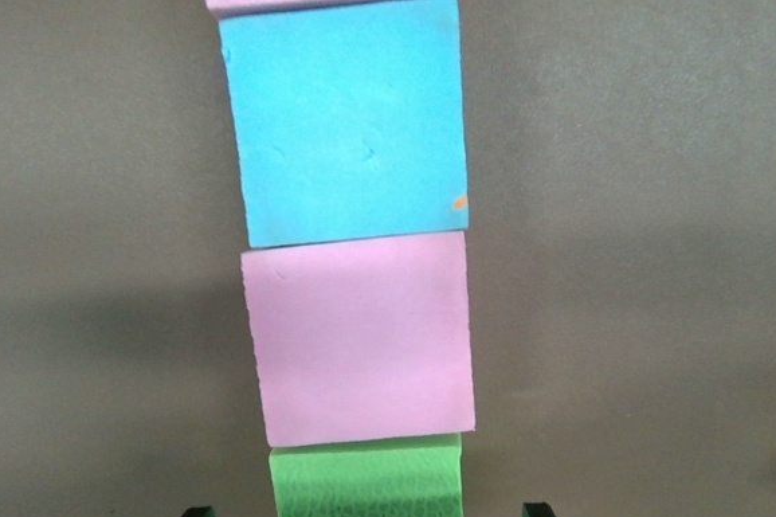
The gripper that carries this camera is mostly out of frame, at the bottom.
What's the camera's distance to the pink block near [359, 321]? 145 mm.
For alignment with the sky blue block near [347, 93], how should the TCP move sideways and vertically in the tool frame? Left: 4 mm; up: 121 mm.
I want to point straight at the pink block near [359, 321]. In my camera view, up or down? Up.
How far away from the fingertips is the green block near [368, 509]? 2 mm.
